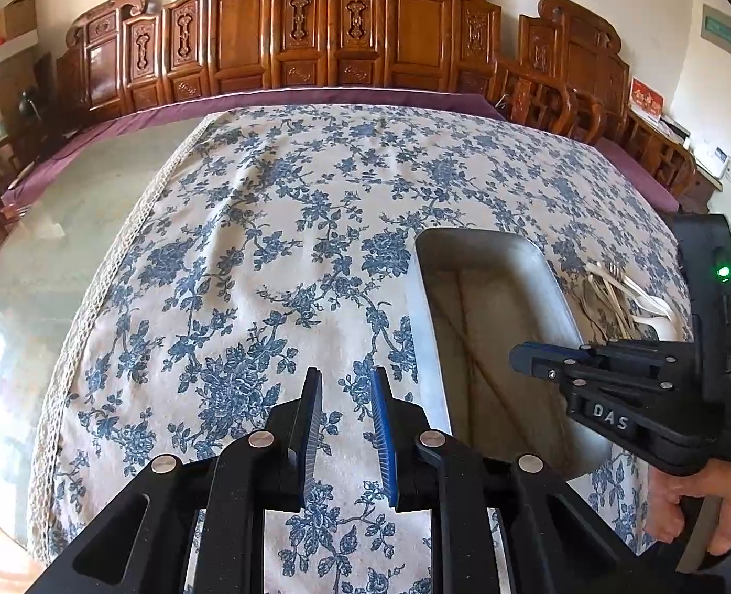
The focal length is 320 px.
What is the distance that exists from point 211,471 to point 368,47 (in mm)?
1357

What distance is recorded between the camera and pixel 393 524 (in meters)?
0.168

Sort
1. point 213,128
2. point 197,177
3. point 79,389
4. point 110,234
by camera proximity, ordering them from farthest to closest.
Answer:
1. point 213,128
2. point 197,177
3. point 110,234
4. point 79,389

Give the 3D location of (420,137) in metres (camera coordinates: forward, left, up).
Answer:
(0.504, -0.098, 0.275)

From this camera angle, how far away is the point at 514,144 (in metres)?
0.544

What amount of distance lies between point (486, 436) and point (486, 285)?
0.145m

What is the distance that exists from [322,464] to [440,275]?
195mm

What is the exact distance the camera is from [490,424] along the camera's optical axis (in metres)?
0.214

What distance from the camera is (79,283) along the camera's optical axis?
0.263 m

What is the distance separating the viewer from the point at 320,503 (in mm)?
174

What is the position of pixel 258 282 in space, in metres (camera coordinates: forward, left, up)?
(0.281, 0.097, 0.013)

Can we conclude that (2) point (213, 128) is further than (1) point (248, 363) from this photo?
Yes

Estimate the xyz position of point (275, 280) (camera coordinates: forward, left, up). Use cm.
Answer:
(28.5, 8.2, 1.5)

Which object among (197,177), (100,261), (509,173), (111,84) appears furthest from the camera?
(111,84)

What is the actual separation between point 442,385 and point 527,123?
3.550ft

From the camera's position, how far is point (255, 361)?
0.234 meters

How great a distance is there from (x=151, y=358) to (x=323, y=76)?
4.031 ft

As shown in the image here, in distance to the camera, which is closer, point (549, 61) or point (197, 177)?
point (197, 177)

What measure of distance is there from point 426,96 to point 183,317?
1.150m

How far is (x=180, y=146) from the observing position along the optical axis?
45.4cm

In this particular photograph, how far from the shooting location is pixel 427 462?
7.2 cm

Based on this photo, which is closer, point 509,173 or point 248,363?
point 248,363

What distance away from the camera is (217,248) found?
29.9 cm
